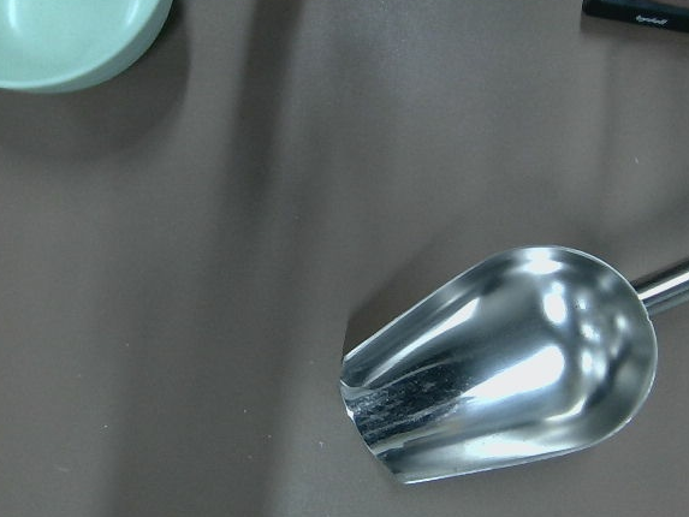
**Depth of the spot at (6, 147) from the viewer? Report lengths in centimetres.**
around 29.5 cm

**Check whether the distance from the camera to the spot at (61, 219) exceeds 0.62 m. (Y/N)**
N

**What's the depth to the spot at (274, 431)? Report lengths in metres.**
around 0.294 m

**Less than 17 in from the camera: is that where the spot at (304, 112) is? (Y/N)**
Y

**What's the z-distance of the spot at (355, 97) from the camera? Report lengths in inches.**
around 11.6 in

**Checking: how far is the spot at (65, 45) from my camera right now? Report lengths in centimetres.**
around 29.1 cm

